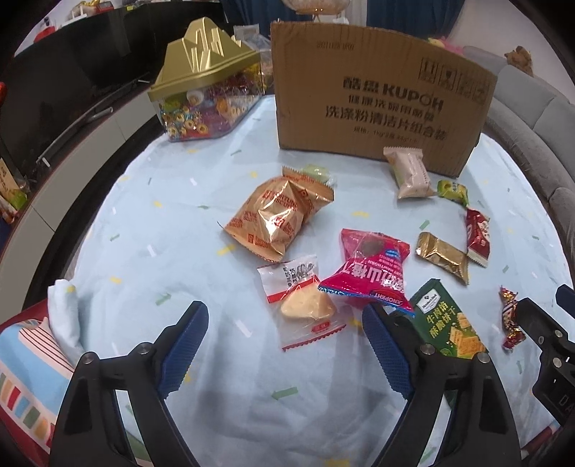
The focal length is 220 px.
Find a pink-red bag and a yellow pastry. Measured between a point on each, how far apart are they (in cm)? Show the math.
Pink-red bag: pixel (371, 273), depth ≈ 12.0 cm
Yellow pastry: pixel (306, 306), depth ≈ 13.6 cm
Offset in the image plane ≈ 4.2 cm
Depth offset = 13.6 - 12.0 = 1.6 cm
Distance = √(offset in the image plane² + depth offset²) = √(4.2² + 1.6²) = 4.5 cm
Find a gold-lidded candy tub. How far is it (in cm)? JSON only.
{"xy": [205, 94], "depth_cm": 22.5}
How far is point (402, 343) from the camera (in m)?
0.073
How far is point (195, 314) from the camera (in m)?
0.101
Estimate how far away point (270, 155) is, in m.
0.240
